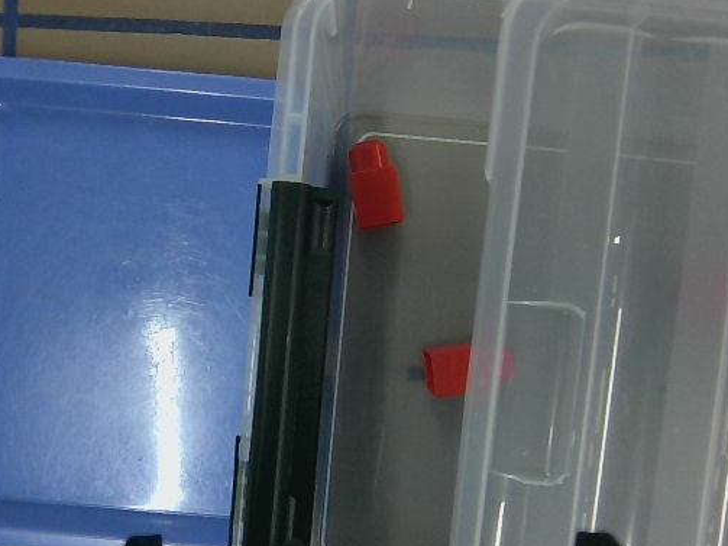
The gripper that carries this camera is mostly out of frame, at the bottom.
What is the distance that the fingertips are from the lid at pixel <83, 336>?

~36.8 centimetres.

